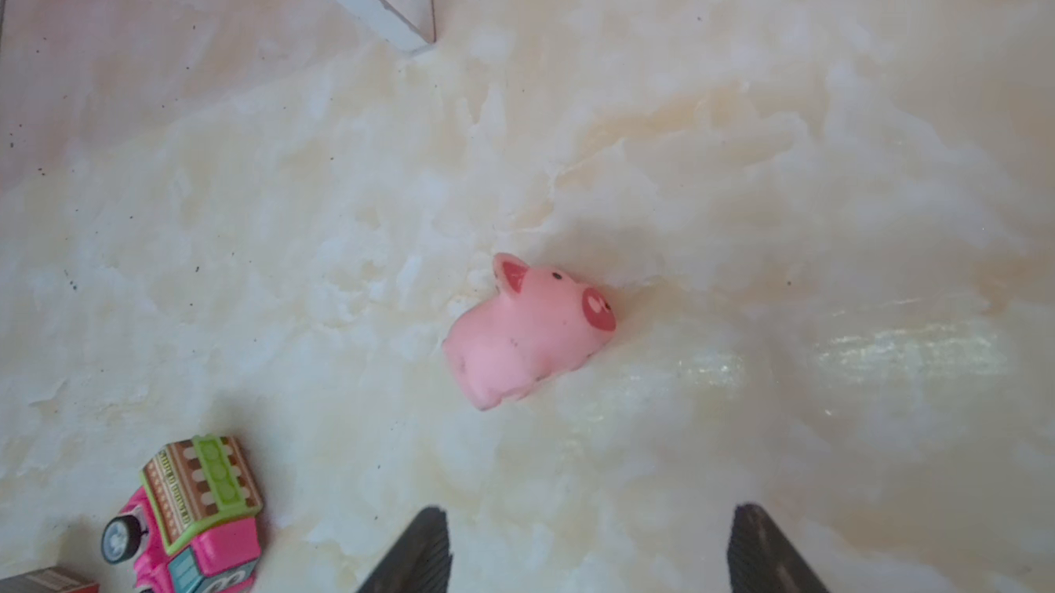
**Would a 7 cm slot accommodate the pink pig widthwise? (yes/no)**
Yes

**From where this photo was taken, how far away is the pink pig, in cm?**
Around 13.7 cm.

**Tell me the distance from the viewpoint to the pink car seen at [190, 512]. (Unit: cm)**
Close to 16.2 cm.

